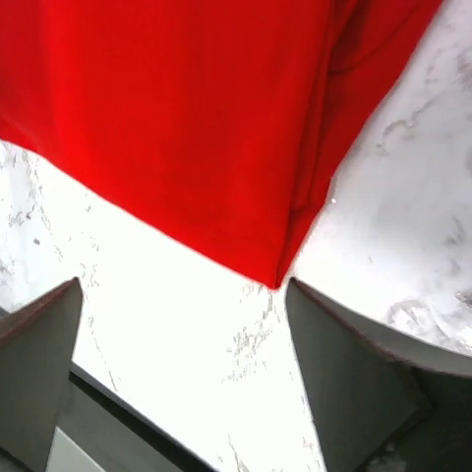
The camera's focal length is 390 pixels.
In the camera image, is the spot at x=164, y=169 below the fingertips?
No
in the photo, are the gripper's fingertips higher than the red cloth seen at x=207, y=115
No
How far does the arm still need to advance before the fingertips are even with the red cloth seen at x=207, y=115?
About 7.3 cm
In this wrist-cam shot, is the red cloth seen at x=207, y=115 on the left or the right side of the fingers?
Right
